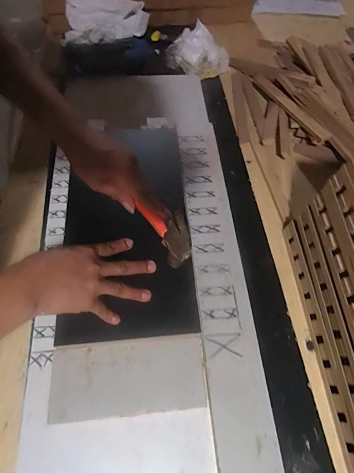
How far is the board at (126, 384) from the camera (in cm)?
34.8
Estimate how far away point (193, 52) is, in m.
0.634
